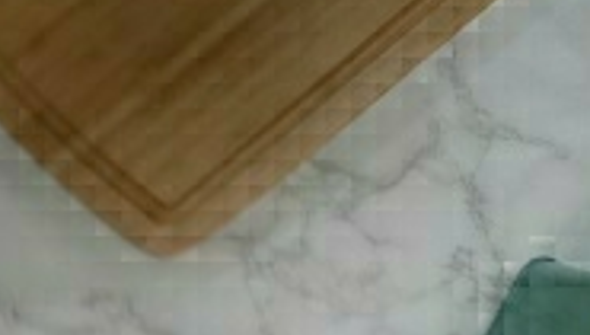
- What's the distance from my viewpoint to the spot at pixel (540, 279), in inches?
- 17.8 inches
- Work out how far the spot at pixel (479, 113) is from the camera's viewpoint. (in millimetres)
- 482 millimetres
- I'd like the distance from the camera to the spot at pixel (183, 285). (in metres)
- 0.480 metres
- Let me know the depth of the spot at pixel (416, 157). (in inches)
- 18.9 inches
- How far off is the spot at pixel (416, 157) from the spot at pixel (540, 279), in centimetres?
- 7.9 centimetres
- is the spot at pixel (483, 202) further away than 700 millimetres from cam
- No
